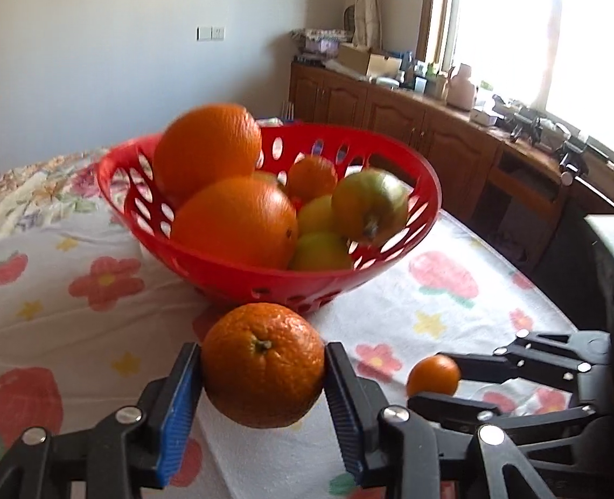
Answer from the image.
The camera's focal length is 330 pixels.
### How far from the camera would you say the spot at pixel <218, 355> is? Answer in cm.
Approximately 10 centimeters.

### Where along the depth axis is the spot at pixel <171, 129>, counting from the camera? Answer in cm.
I'd say 23 centimeters.

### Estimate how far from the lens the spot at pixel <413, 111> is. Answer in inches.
I'd say 56 inches.

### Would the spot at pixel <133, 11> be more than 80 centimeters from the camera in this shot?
yes

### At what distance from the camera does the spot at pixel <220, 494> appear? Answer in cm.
Close to 13 centimeters.

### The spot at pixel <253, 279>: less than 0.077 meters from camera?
no

